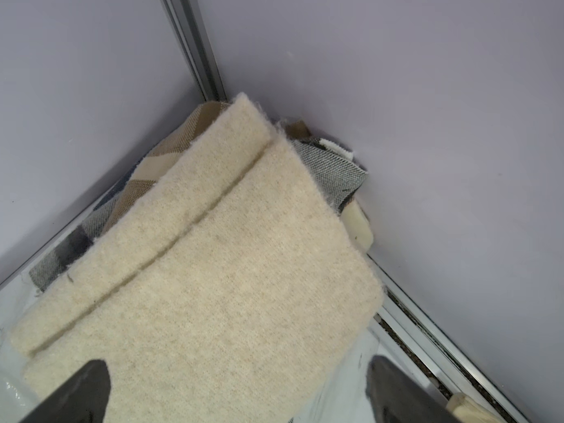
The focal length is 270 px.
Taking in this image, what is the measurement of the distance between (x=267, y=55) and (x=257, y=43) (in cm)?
1.6

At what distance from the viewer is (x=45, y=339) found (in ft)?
0.613

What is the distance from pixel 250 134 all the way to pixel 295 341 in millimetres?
164

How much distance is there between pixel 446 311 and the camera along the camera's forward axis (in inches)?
13.37

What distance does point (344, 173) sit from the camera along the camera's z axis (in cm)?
26.8

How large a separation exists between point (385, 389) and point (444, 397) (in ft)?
1.062

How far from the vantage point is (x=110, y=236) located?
0.600 ft

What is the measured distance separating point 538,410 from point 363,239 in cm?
22.0

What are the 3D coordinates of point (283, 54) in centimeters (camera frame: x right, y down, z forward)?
(-0.2, -13.1, 25.4)

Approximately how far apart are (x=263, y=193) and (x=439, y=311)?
270 millimetres

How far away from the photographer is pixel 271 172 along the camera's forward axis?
0.201 m

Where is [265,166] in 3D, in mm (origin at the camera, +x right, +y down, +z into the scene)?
(-13, -30, 199)

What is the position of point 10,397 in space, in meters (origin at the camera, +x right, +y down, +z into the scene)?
(-0.368, 0.236, 0.308)

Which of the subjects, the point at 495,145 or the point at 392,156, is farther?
the point at 392,156

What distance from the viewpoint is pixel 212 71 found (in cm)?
38.1

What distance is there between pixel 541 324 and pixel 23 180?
0.540 meters

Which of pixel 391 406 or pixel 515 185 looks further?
pixel 515 185

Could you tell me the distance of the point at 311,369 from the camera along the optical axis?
253 millimetres

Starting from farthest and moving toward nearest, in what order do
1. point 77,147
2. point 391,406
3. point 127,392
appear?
1. point 77,147
2. point 127,392
3. point 391,406

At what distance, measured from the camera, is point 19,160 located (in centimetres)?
28.8

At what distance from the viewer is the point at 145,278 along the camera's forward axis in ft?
0.613

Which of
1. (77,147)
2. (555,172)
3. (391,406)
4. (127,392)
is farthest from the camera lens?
(77,147)
